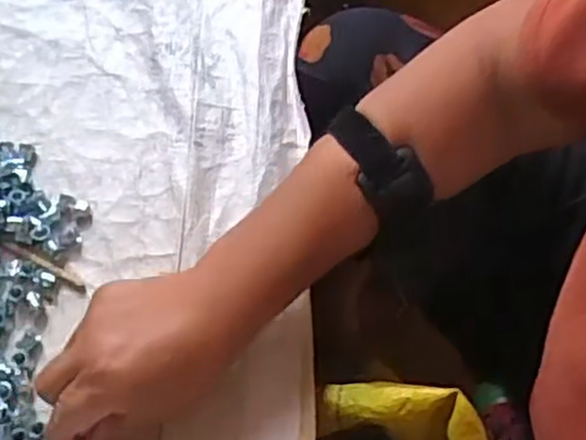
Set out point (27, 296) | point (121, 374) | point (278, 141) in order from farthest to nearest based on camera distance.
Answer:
point (278, 141), point (27, 296), point (121, 374)

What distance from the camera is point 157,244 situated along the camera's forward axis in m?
0.481

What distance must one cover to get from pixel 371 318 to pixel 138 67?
0.462 metres

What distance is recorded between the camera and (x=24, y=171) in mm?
500

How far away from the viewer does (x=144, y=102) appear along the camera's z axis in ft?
1.730

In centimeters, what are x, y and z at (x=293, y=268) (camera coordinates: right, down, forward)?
(0.1, 2.7, 40.0)

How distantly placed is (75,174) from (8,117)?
7.2 cm

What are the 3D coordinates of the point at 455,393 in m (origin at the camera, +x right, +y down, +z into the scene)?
(0.118, 0.126, 0.526)

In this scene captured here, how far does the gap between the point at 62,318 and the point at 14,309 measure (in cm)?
3.0

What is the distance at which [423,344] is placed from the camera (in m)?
0.892

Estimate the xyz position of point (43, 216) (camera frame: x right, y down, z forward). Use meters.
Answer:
(-0.165, -0.002, 0.485)

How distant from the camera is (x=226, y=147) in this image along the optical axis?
509 mm

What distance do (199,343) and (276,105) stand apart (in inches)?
8.13

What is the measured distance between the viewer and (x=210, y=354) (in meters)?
0.390

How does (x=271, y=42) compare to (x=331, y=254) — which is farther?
(x=271, y=42)

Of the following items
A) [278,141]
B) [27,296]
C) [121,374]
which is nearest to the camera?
[121,374]

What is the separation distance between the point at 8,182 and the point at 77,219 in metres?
0.053

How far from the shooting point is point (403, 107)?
0.412 meters

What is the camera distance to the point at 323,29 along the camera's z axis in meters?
0.525

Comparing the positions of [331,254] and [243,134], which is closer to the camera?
[331,254]

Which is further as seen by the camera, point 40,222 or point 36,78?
point 36,78

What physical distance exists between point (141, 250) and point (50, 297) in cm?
6.4

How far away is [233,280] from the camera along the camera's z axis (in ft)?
1.299
